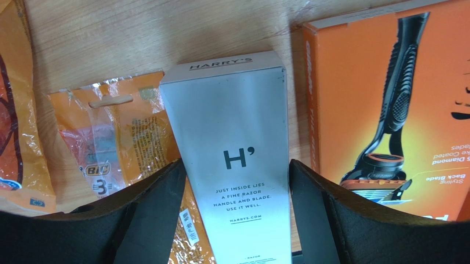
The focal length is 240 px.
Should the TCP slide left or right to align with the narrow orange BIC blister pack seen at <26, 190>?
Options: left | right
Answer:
left
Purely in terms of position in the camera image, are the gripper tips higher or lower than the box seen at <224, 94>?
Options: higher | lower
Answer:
lower
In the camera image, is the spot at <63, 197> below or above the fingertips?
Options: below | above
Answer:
below
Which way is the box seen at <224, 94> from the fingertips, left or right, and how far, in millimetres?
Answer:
Left 5 mm
